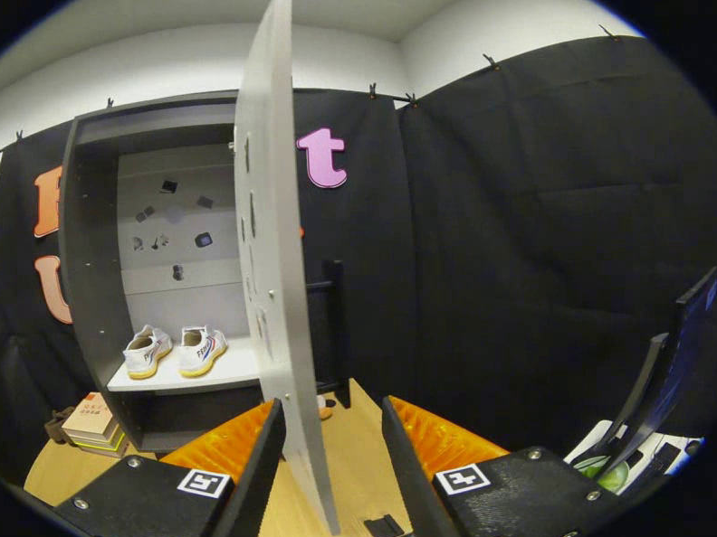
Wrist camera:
Taking depth into account, the spot at pixel (x=519, y=309) and the spot at pixel (x=360, y=493) are 29.6 inches apart.
Depth comparison of the spot at pixel (x=296, y=494) and the spot at pixel (x=320, y=159): the farther is the spot at pixel (x=320, y=159).
The camera is separated from the spot at pixel (x=452, y=361) by 43.3 inches.
The camera depth at the spot at pixel (x=475, y=364) is 39.6 inches.
The camera is separated from the spot at pixel (x=360, y=493) by 17.5 inches.
The range from the camera to the spot at pixel (x=519, y=309) is 33.5 inches.
The camera sees the spot at pixel (x=165, y=369) at a depth of 19.3 inches.
